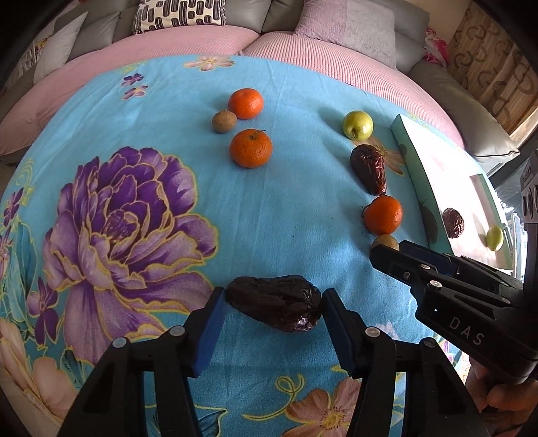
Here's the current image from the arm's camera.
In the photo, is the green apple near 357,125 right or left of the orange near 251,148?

right

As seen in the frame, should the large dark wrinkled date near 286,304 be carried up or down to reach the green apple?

up

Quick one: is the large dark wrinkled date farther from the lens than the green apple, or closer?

closer

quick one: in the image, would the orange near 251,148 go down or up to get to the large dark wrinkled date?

down

